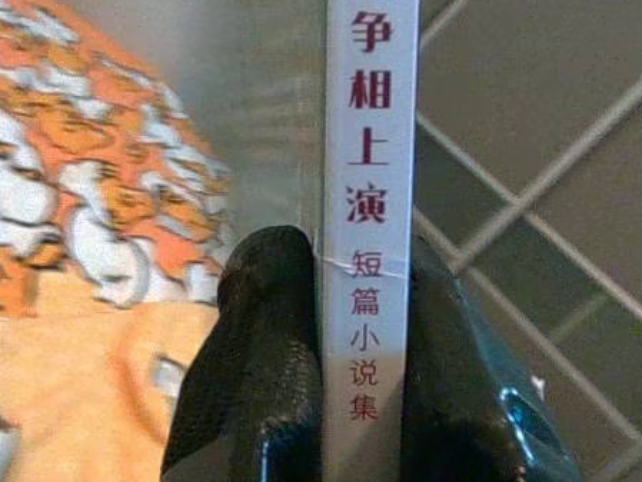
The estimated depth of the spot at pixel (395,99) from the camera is 63 mm.
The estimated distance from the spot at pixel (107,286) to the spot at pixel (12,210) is 121 mm.
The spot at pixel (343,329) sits 65 mm from the camera.
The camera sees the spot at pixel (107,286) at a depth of 595 mm.
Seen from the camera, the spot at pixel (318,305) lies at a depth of 69 mm.
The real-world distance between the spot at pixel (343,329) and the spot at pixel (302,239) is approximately 21 mm.
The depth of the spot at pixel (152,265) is 702 mm.
